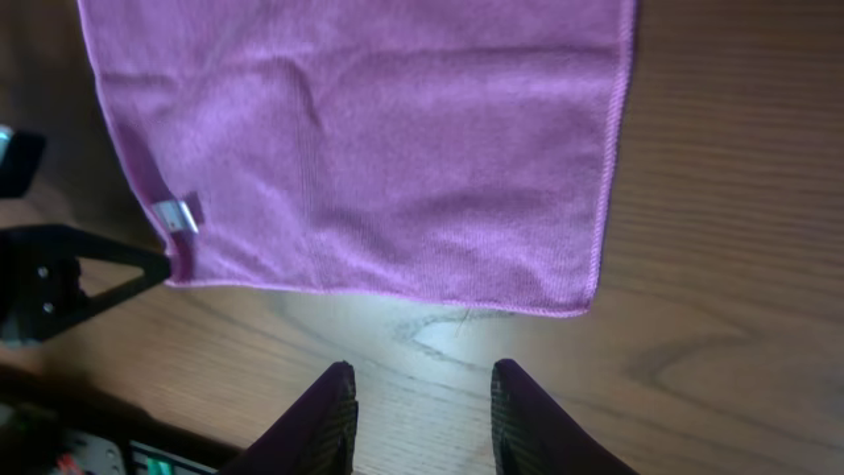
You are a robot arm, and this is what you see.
Q1. How far must the arm move sideways so the gripper is aligned with the purple cloth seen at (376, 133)? I need it in m.
A1. 0.024 m left.

Q2. How far must the arm move sideways so the gripper is aligned with the white tag seen at (172, 210)? I need it in m.
A2. 0.167 m left.

Q3. How far should I advance the hand so its fingertips are level with the purple cloth? I need it in m.
A3. 0.164 m.

Q4. How far does the hand need to go straight ahead to be even with the white tag seen at (172, 210)? I need it in m.
A4. 0.195 m.

Q5. Per the end effector's camera, does it need to go up or down to point at the purple cloth?
A5. Up.

